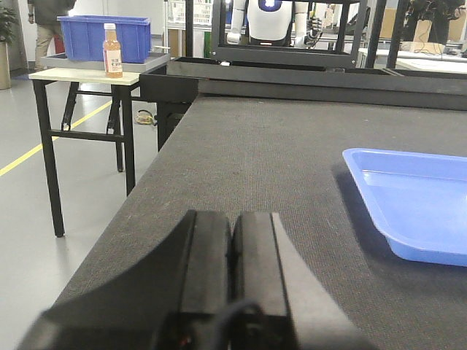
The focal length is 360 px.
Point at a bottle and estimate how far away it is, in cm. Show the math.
Position in the image: (112, 51)
Opposite edges: (110, 24), (114, 77)
Span in the image = √((114 − 110)² + (77 − 24)²) = 53 px
Actual span ≈ 16.9 cm
Depth = focal length × actual span / span in the image = 360 × 16.9 / 53 = 114.8 cm
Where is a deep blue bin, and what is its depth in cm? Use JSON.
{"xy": [103, 37], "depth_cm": 127.1}
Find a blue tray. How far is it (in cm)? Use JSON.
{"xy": [419, 205], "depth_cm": 45.1}
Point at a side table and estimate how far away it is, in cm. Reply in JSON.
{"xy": [81, 76], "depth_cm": 120.4}
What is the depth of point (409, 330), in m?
0.27
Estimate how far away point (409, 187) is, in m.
0.49
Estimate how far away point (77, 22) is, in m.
1.26
